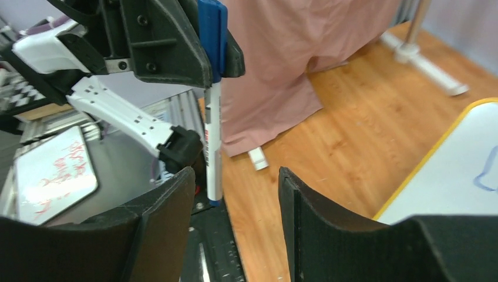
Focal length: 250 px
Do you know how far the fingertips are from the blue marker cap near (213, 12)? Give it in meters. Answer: 0.086 m
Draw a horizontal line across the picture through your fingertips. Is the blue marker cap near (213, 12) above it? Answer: yes
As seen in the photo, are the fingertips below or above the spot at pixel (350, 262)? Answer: above
